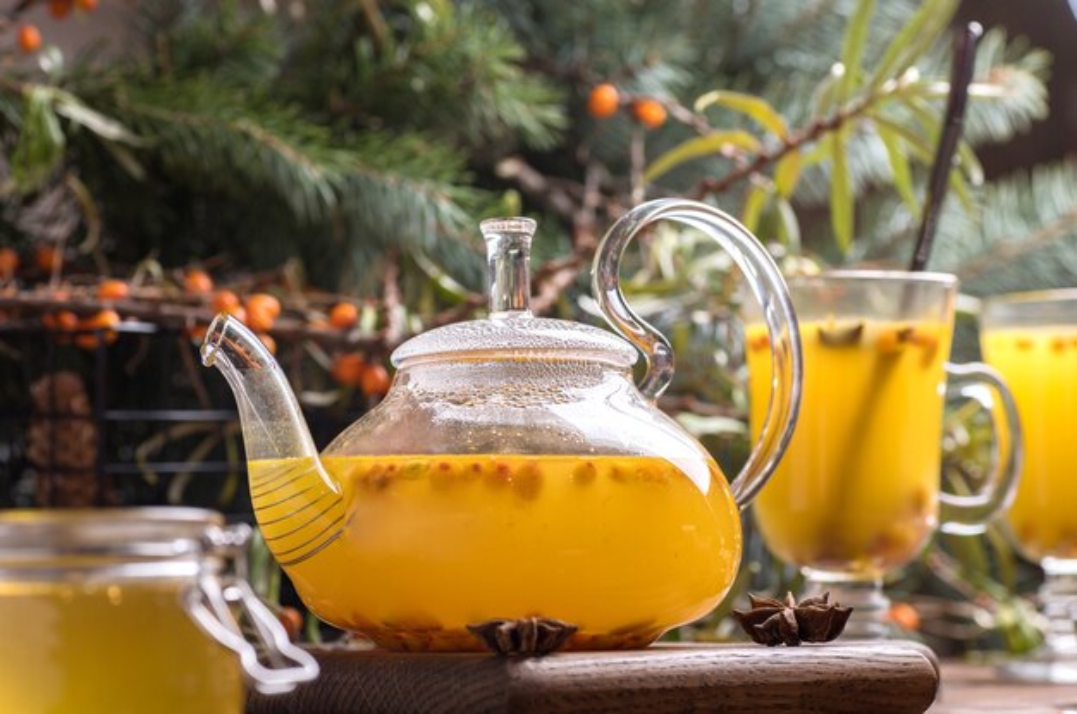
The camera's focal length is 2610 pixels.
How much is the width of the glass teapot at x=511, y=468?
~161 mm

How long is the teapot base, measured along its longest visible side?
~87 mm

Which object, the star anise pod at x=792, y=620 or the teapot lid, has the longer longest side?
the teapot lid

Planning a pinch grasp: is the glass mug with handle at x=873, y=436 narrower than the 200 mm finger gap? Reply YES or NO.
YES

How far does the teapot lid lie from the point of view of this shot?
~808 mm

